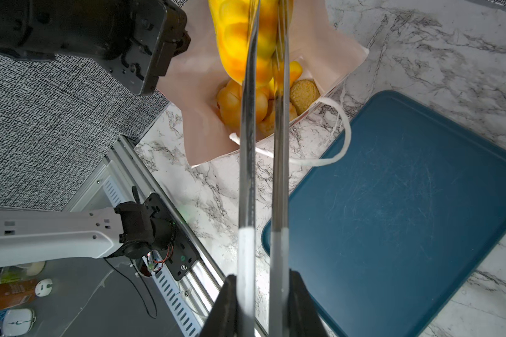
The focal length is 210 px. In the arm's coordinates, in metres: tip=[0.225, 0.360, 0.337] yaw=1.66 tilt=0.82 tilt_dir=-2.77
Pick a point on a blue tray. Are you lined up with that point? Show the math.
Blue tray: at (400, 216)
Going straight down, the gripper lands at: (261, 288)
Error right in the image ≈ 0.153 m
Error up in the image ≈ 0.060 m
Image right, in the arm's axes = (cos(yaw), sin(yaw)) = (cos(1.66), sin(1.66)) = (-0.089, 0.996)
Image up, in the arm's axes = (-sin(yaw), cos(yaw)) = (-0.996, -0.089)
Move = error right × image right + error up × image up = 0.153 × (-0.089, 0.996) + 0.060 × (-0.996, -0.089) = (-0.073, 0.147) m
Goal = tip + move = (0.225, 0.360) + (-0.073, 0.147) = (0.152, 0.507) m
Length of the move = √((-0.073)² + 0.147²) = 0.164 m
Lined up (within 0.02 m)? 0.164 ≥ 0.02, so no
